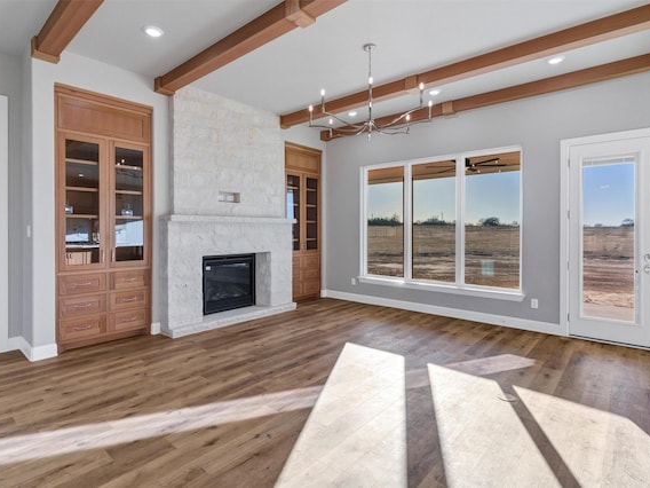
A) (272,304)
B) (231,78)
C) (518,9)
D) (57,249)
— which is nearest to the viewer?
(518,9)

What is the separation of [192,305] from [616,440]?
14.3 ft

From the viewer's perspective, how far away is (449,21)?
3.20 meters

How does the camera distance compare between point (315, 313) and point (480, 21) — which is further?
point (315, 313)

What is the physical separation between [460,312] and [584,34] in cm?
363

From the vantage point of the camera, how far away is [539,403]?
9.19 ft

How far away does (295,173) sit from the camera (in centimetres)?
660

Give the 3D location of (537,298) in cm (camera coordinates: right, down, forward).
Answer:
(279, 72, 477)

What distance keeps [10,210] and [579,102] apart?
671 cm

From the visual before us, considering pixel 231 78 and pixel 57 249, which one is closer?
pixel 57 249

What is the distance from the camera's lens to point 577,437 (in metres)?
2.36

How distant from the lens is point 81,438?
228cm

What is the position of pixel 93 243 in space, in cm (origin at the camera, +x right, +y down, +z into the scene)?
(-268, -1, 408)

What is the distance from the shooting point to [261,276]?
5867mm

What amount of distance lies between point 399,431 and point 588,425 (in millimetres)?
1314

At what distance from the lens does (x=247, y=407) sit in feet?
8.91

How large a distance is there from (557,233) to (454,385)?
2716 millimetres

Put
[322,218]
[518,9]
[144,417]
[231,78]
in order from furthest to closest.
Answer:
[322,218], [231,78], [518,9], [144,417]

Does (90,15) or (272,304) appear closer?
(90,15)

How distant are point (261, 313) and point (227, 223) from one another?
4.79 ft

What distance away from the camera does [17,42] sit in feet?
11.7

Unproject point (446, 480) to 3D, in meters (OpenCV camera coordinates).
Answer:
(0.65, 1.27, 1.94)

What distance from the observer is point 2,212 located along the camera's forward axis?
12.5 feet
